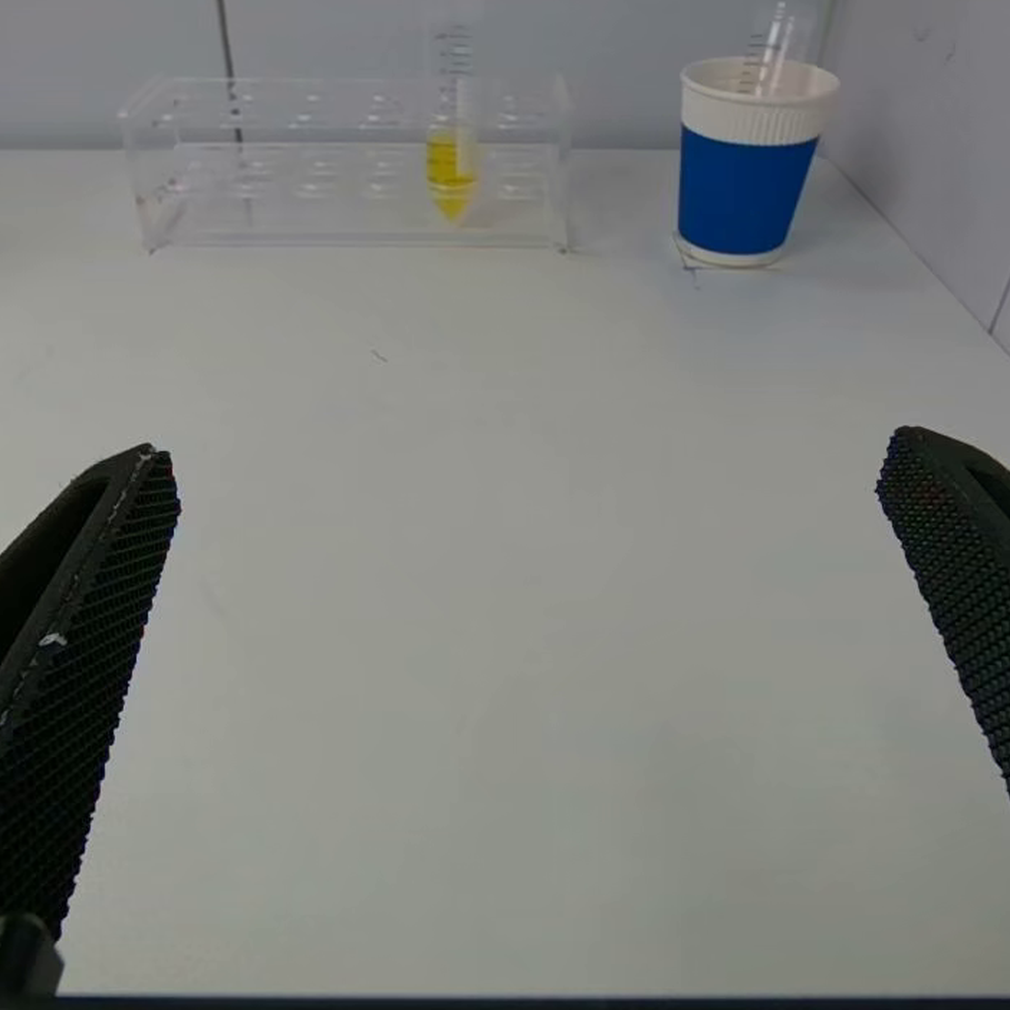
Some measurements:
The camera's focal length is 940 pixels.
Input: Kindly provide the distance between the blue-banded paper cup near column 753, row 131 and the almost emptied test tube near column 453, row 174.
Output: Looks like 15.4 cm.
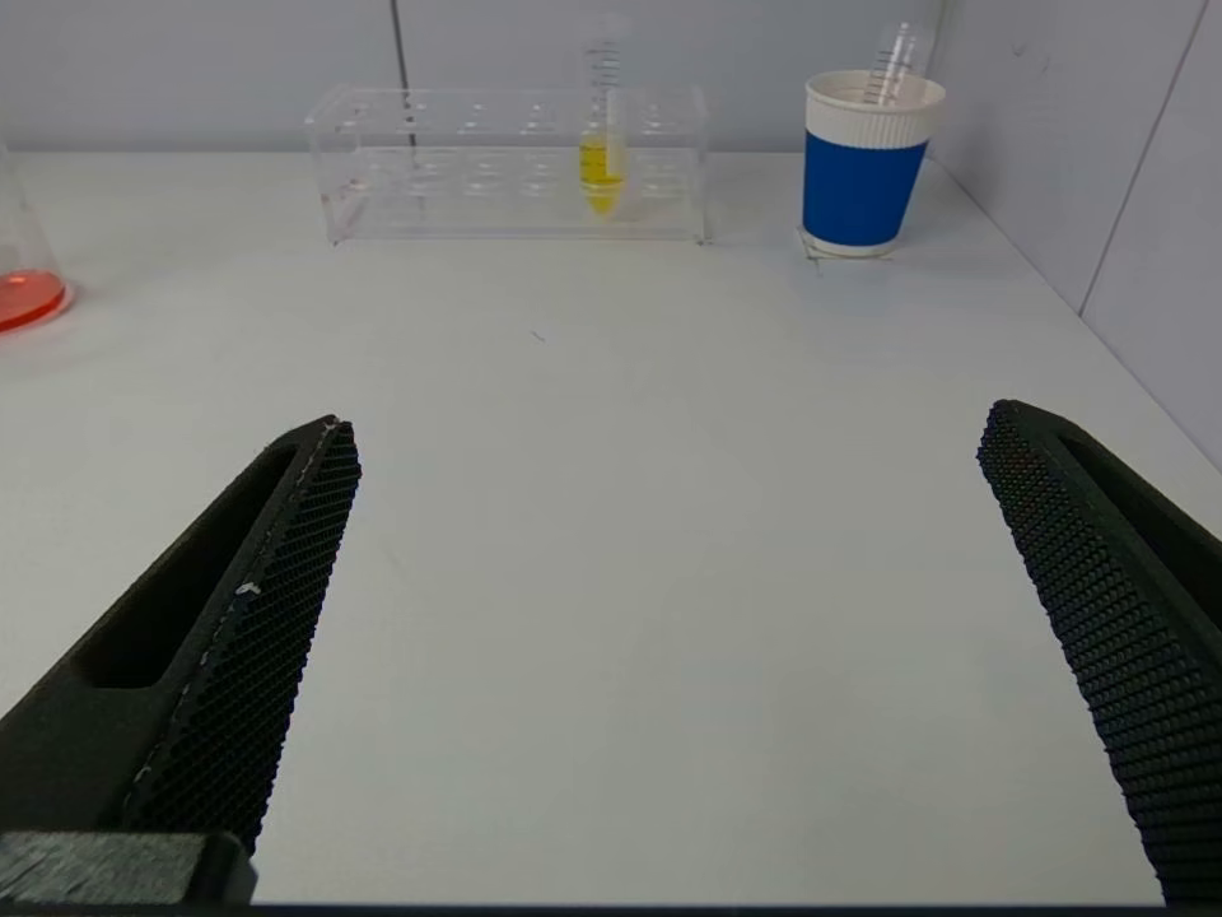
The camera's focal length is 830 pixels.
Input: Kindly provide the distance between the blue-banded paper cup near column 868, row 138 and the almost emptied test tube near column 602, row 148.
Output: Looks like 15.2 cm.
